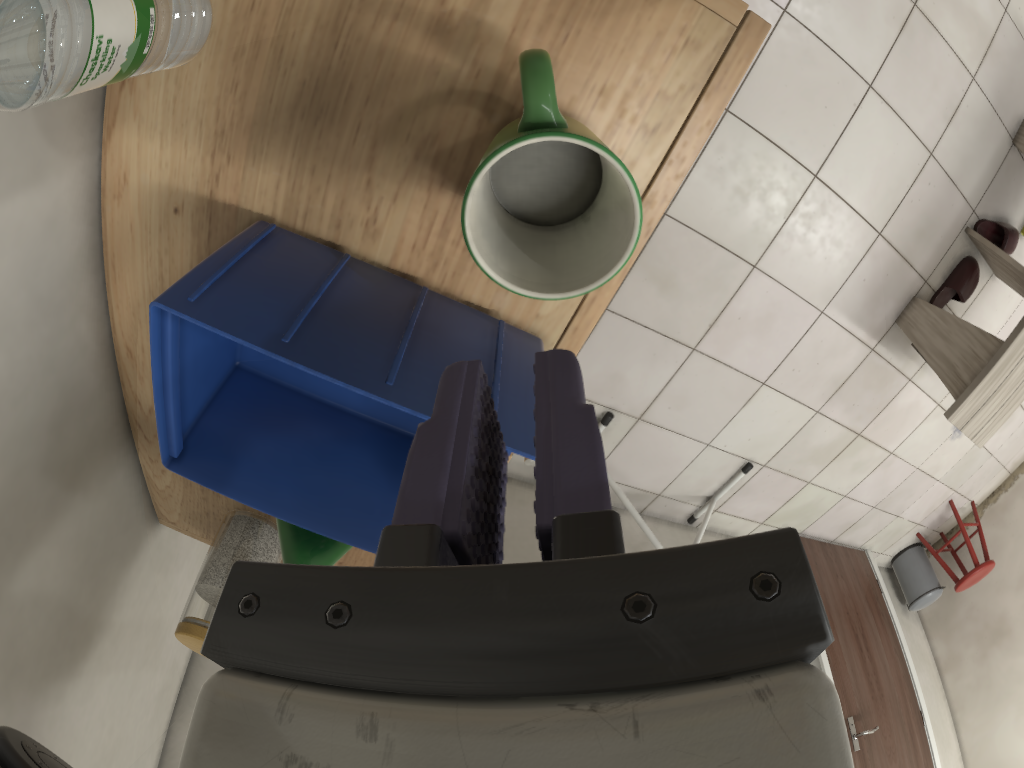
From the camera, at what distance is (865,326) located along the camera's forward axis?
121.4 cm

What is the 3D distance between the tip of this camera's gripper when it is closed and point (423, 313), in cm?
18.4

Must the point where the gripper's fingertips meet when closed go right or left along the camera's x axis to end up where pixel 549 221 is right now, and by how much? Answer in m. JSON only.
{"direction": "right", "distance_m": 0.021}

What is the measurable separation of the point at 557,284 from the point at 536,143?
0.317ft

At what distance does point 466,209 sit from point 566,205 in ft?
0.34

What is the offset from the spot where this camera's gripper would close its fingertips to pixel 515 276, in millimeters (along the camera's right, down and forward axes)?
(-1, -59, 95)

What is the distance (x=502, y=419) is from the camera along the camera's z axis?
0.26 metres

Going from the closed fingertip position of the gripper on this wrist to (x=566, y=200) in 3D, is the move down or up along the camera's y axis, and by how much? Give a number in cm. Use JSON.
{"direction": "up", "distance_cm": 12.0}

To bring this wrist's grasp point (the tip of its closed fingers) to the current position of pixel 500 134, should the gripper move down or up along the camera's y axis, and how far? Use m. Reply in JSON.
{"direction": "up", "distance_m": 0.137}

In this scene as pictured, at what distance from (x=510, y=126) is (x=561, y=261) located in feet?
0.26

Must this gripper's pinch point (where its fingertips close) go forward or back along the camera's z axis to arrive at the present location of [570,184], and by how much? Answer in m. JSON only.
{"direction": "forward", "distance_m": 0.139}

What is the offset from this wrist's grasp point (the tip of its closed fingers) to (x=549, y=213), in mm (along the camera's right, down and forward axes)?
(21, -113, 152)

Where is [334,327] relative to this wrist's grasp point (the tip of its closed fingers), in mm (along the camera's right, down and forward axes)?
(-99, -38, 116)

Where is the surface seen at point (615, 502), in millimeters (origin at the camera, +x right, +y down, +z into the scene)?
(394, 452, 1756)

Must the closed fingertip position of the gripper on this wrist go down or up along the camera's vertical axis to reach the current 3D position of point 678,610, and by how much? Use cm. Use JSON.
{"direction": "down", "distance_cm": 2.2}

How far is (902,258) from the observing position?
105.7 centimetres

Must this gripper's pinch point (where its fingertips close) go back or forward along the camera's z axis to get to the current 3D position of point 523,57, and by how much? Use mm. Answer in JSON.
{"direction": "forward", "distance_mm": 43}

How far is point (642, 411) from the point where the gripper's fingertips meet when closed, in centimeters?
139.2

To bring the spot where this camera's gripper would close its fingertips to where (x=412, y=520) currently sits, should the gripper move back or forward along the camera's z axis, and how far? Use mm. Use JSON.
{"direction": "back", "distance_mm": 48}

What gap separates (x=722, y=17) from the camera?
202 millimetres
